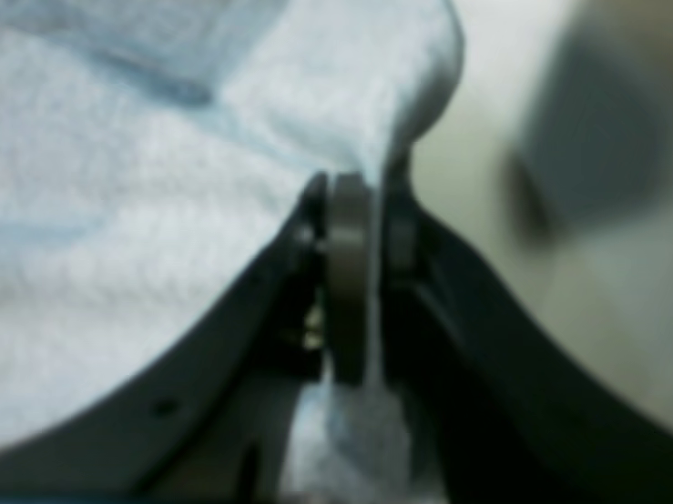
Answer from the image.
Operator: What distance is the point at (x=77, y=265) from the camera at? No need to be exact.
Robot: around 172mm
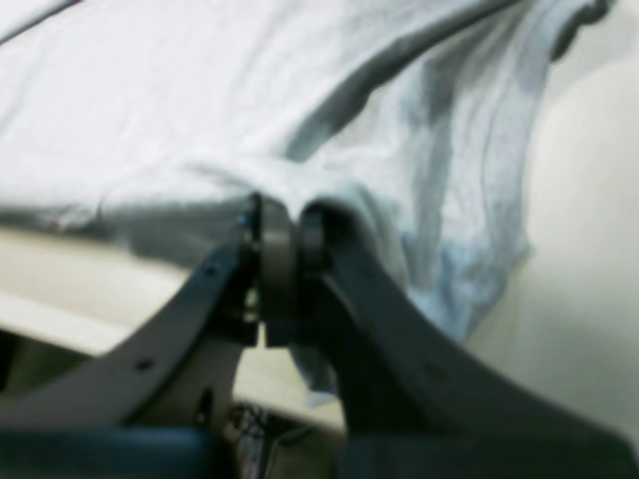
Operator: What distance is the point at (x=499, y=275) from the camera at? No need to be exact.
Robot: around 236mm
